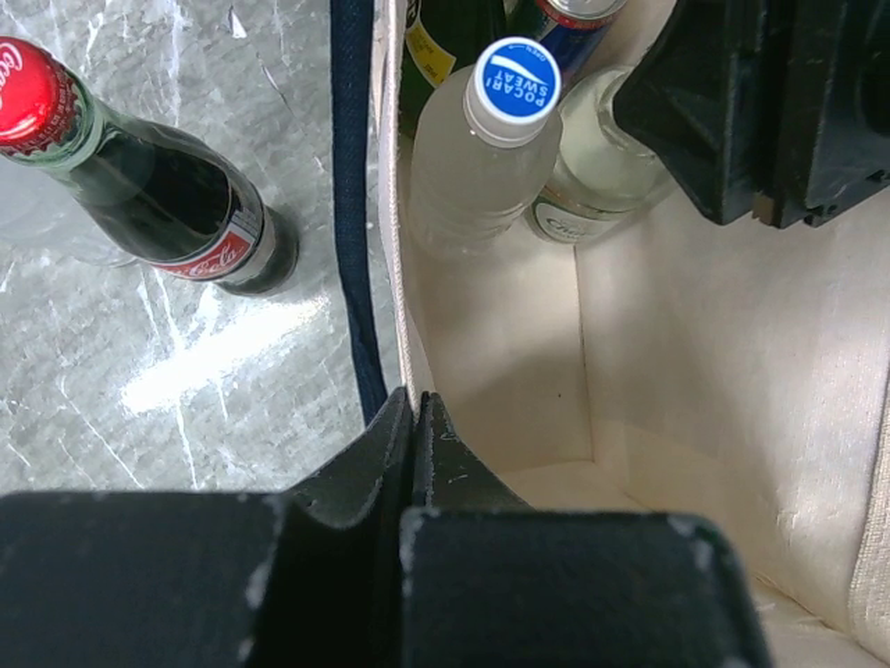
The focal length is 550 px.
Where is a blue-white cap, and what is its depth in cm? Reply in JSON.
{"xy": [511, 98], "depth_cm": 17.7}
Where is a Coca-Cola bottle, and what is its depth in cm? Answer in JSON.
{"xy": [164, 195], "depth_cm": 19.1}
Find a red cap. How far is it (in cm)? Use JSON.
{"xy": [38, 112], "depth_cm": 13.0}
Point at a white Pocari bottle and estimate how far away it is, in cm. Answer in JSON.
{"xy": [490, 131], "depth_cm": 18.4}
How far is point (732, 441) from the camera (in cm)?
23.8
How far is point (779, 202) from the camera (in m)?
0.142
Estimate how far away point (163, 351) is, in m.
0.366
